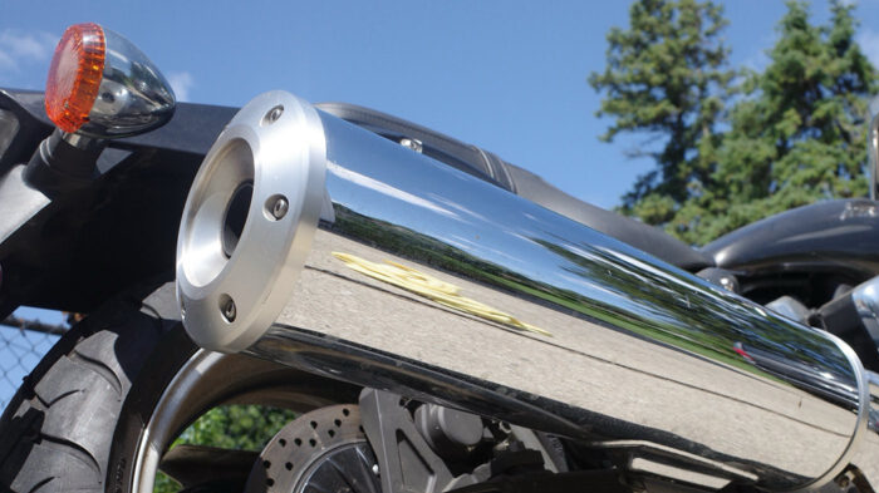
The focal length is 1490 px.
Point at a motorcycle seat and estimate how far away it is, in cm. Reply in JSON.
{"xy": [521, 185], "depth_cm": 125.7}
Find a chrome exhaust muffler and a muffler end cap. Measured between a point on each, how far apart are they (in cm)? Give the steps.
Chrome exhaust muffler: pixel (544, 329), depth ~ 96.6 cm
Muffler end cap: pixel (251, 220), depth ~ 88.3 cm
Difference across the image ~ 18.4 cm
Depth difference = 96.6 - 88.3 = 8.3 cm
Total distance = sqrt(difference across the image**2 + depth difference**2) = sqrt(18.4**2 + 8.3**2) = 20.2 cm
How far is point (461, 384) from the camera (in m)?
0.95
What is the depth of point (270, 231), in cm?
87.6
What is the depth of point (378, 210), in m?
0.91
